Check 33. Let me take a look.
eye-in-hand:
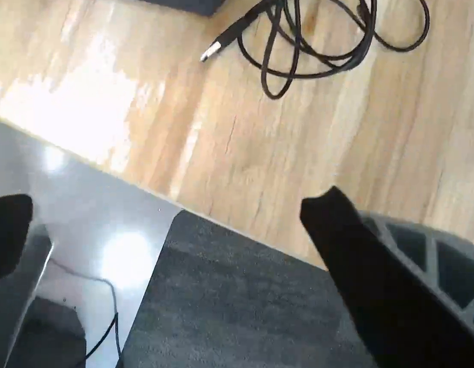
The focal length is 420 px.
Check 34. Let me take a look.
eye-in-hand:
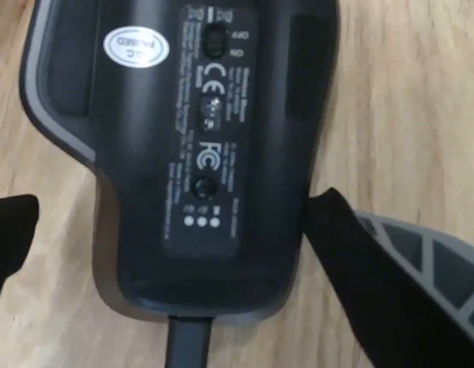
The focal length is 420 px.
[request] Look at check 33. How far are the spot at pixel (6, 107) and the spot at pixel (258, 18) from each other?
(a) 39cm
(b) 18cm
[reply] b
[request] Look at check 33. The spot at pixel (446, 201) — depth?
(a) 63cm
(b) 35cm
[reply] b
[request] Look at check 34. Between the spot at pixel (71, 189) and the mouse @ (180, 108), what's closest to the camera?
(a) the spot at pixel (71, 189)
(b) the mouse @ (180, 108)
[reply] b
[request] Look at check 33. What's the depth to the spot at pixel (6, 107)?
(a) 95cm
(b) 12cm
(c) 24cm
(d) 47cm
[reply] c
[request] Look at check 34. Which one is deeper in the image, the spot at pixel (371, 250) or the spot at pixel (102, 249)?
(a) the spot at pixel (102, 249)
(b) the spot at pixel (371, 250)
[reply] a
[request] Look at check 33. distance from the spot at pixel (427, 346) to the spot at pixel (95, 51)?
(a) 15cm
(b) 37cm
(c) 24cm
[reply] c
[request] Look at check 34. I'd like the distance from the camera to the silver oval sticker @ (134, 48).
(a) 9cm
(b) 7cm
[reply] a
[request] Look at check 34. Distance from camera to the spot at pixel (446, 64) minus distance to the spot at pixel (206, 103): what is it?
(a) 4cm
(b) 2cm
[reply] a
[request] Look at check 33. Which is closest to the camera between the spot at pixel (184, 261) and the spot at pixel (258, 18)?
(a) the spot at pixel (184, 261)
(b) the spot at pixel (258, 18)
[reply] b
